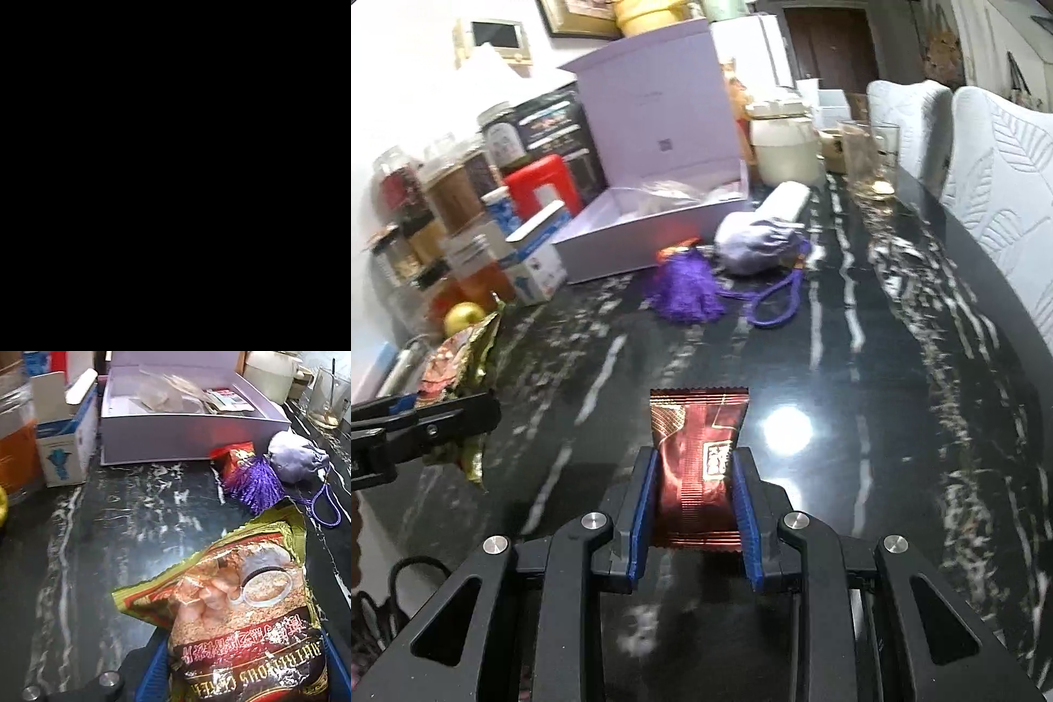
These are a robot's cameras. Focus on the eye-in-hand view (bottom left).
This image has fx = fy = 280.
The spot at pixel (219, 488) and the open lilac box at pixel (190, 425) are 7.7 centimetres apart.
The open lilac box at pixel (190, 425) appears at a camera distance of 29.0 centimetres.
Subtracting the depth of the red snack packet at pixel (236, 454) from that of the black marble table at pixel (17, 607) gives -10.3 centimetres.
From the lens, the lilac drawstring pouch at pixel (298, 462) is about 29.3 centimetres away.
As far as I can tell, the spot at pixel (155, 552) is 22.6 centimetres from the camera.
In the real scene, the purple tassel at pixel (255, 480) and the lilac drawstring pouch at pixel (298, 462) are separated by 7.2 centimetres, point to point.
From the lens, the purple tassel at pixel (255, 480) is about 26.7 centimetres away.
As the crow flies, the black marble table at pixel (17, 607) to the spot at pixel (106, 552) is 8.6 centimetres.
